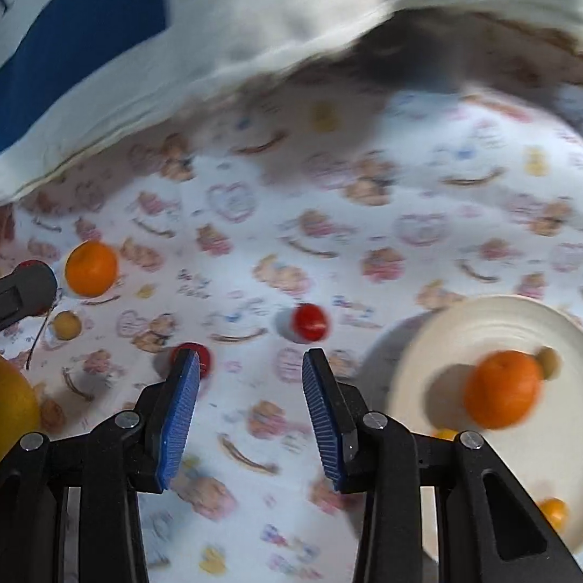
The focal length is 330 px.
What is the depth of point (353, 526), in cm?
13.0
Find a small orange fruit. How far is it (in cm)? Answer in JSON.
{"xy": [503, 385], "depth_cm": 12.8}
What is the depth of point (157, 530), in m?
0.137
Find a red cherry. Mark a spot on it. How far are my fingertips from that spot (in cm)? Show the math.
Where the fingertips would meet: pixel (254, 362), depth ≈ 12.9 cm
Red cherry: pixel (309, 320), depth ≈ 21.1 cm
Ahead = object depth − fingertip depth = 21.1 − 12.9 = 8.2 cm
Right of the fingertips ≈ 3.7 cm
Down from the fingertips ≈ -0.5 cm
Total distance = √(ahead² + right² + down²) = √(8.2² + 3.7² + (-0.5)²) = 9.0 cm
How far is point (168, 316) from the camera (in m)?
0.250
